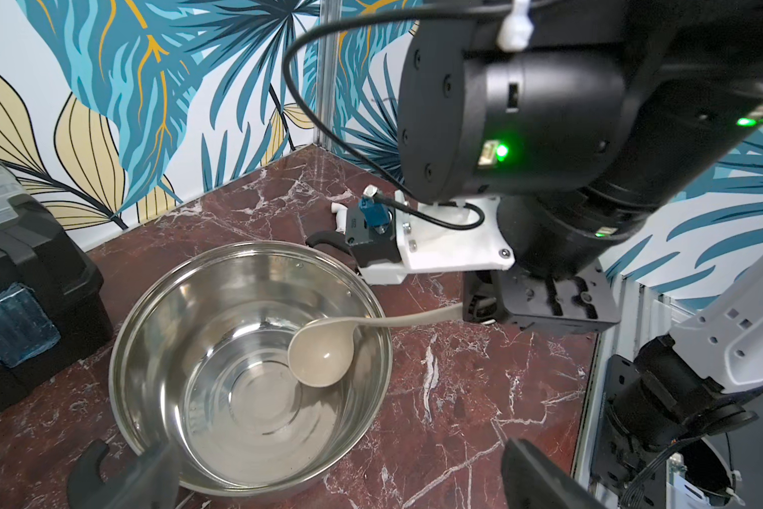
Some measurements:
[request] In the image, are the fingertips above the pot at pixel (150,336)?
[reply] No.
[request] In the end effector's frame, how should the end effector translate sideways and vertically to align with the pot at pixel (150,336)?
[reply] The gripper should go 0.191 metres to the left and 0.129 metres down.
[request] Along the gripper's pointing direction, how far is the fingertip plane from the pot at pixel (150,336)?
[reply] 0.210 metres or so.
